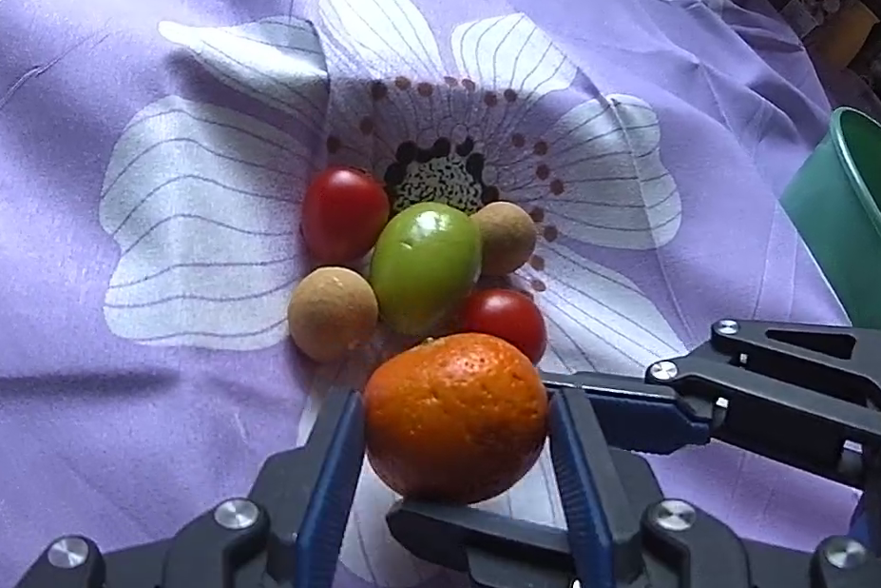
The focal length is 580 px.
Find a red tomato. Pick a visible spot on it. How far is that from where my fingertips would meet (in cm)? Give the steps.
Where the fingertips would meet: at (465, 411), depth: about 13.1 cm
Red tomato: at (345, 209), depth: about 17.3 cm
Forward = object depth - fingertip depth = 17.3 - 13.1 = 4.2 cm
Right of the fingertips: about -3.6 cm
Down from the fingertips: about -5.0 cm
Distance = sqrt(forward^2 + right^2 + down^2) = sqrt(4.2^2 + (-3.6)^2 + (-5.0)^2) = 7.5 cm
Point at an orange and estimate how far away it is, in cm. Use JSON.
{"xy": [455, 411], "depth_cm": 11.0}
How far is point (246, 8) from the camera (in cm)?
21.4
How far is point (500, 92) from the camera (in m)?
0.22
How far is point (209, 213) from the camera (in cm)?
14.9
